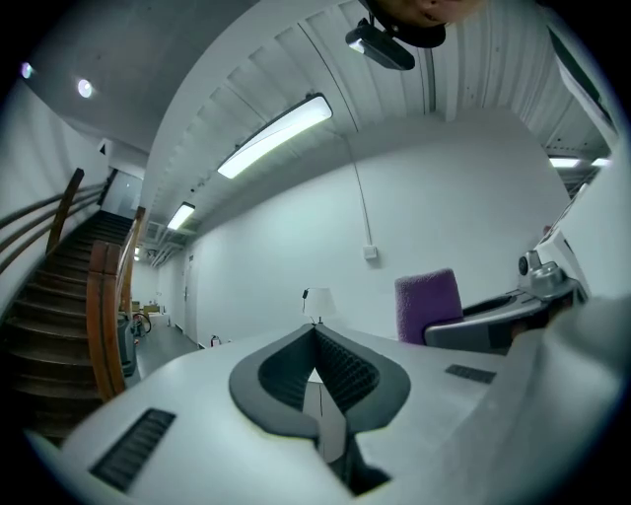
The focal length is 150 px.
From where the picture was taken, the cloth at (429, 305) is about 0.10 meters away.
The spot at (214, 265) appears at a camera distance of 2.09 meters.
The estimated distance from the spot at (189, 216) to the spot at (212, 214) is 0.62 meters.
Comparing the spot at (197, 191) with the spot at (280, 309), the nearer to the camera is the spot at (280, 309).
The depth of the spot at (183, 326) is 2.63 meters.
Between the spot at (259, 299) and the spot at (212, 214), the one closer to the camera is the spot at (259, 299).
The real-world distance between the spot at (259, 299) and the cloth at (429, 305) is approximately 1.55 meters.
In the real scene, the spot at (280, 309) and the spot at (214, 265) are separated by 1.52 meters, point to point.
